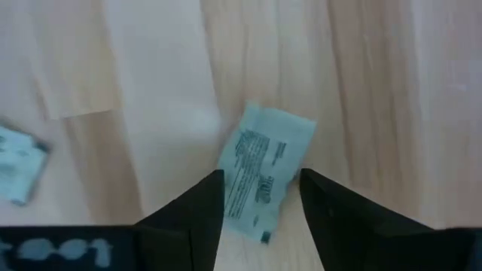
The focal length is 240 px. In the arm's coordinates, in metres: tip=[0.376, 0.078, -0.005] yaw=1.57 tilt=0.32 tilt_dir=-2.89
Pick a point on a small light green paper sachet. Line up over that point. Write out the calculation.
Small light green paper sachet: pixel (263, 177)
Going straight down, the gripper lands at: (265, 180)
Error right in the picture: about -0.001 m
Error up in the picture: about 0.001 m
Picture right, in the arm's axes = (cos(yaw), sin(yaw)) = (cos(1.57), sin(1.57)) = (0.001, 1.000)
Picture up, in the arm's axes = (-sin(yaw), cos(yaw)) = (-1.000, 0.001)
Move = error right * picture right + error up * picture up = -0.001 * (0.001, 1.000) + 0.001 * (-1.000, 0.001) = (-0.001, -0.001) m
New position = tip + move = (0.376, 0.078) + (-0.001, -0.001) = (0.375, 0.077) m
Distance to move = sqrt((-0.001)^2 + (-0.001)^2) = 0.001 m
Lined up to begin with (within 0.02 m)? 0.001 < 0.02, so yes
